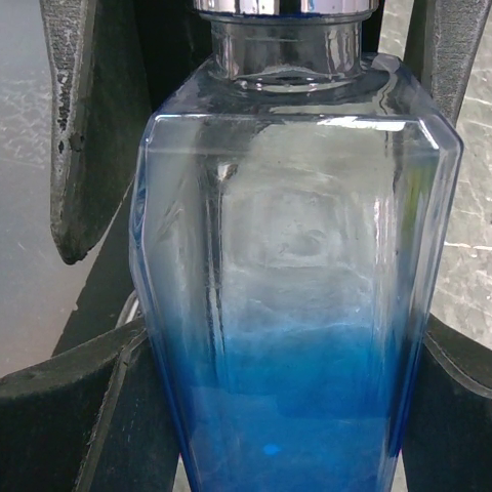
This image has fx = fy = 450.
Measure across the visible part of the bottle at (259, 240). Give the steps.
True span ≈ 6.1 cm
Endpoints: (130, 219), (435, 270)
Span in pixels = √((435 - 130)² + (270 - 219)²) = 309 px
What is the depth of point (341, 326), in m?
0.090
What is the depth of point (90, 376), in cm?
7.5
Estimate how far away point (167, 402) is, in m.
0.107
